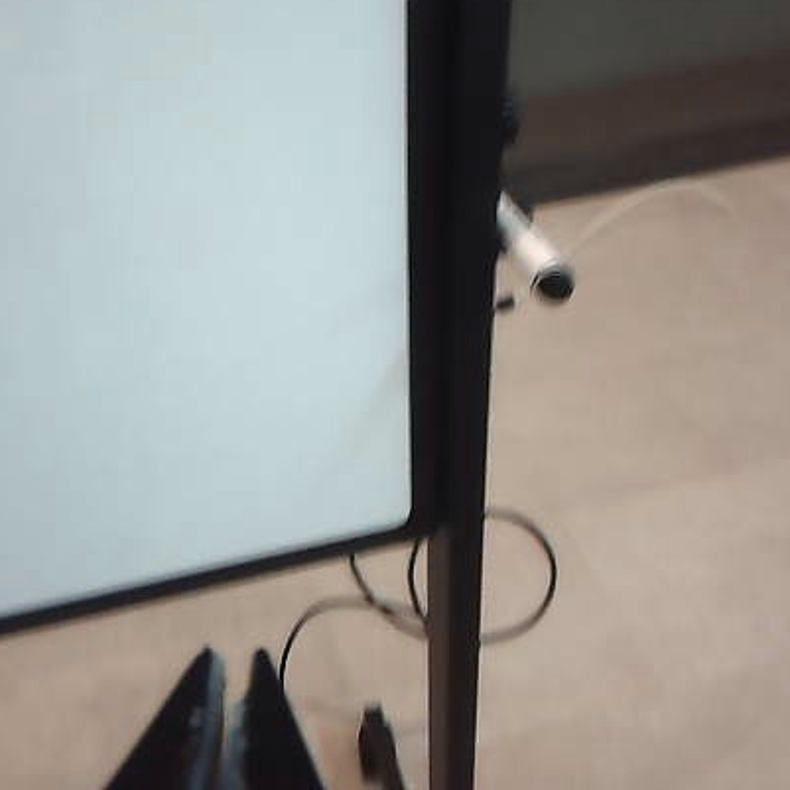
(1) Compute the distance between the fingertips and the marker pen at column 534, row 255.
Solution: 29.8 cm
(2) Give the lateral move that would center the gripper on the dark post at column 454, row 395.
Solution: 6.8 cm to the right
(3) How far forward is the dark post at column 454, row 395, measured from the fingertips along where the gripper points?
Solution: 28.6 cm
